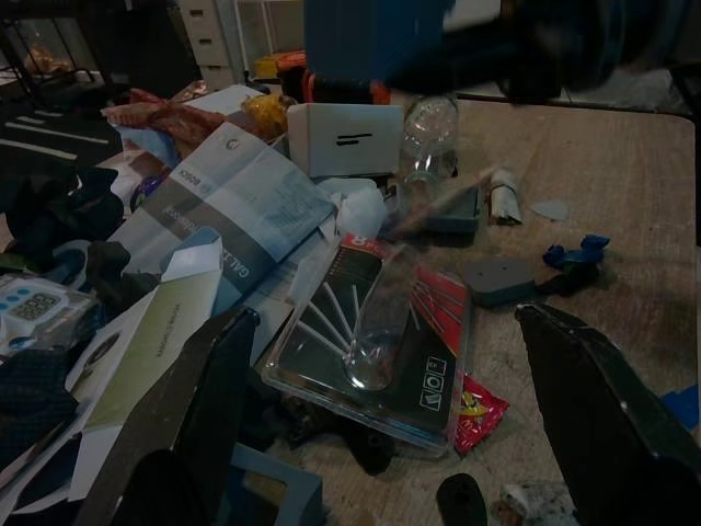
Query: What's the camera depth reading for point (667, 332)? Answer in inches. A rough figure will do. Digits only.
Result: 11
Query: What's the camera depth reading for point (441, 415)? Answer in inches. A rough figure will do. Digits only.
Result: 9
Query: What's the camera depth reading for point (301, 87)? Answer in inches. A rough figure will do. Digits only.
Result: 23
